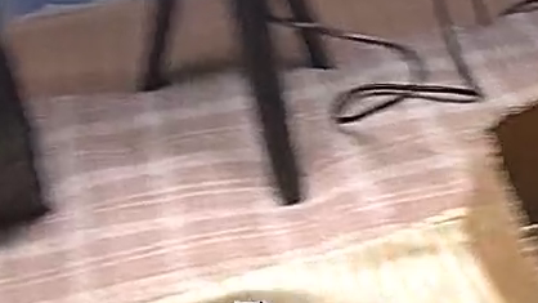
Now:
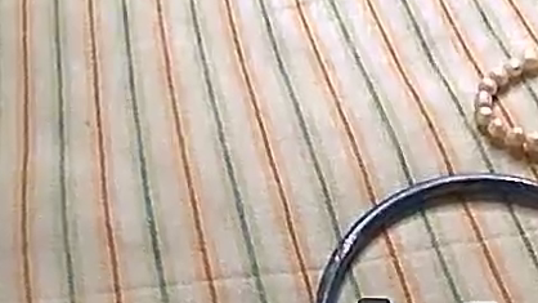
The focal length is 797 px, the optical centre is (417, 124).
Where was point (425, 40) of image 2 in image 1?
out of view
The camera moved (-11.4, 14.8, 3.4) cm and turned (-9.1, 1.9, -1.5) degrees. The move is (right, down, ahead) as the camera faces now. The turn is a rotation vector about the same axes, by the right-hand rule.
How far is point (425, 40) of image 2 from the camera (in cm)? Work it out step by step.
Same point in image 1: out of view, so can't triangulate
Depth by eye ≈ 20.4 cm
